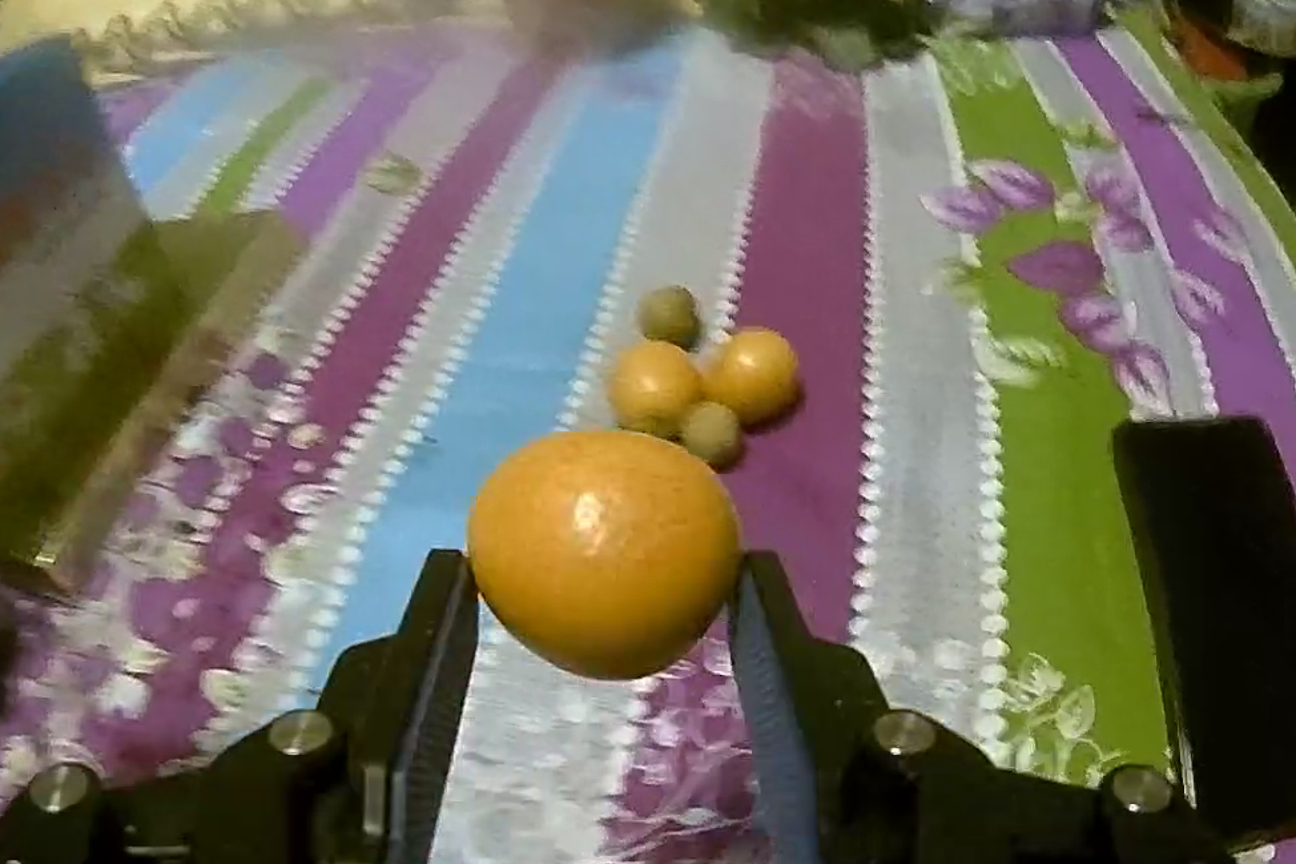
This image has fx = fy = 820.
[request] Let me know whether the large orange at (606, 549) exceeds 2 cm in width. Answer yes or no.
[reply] yes
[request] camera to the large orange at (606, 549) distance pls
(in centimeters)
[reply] That's 10.5 cm.
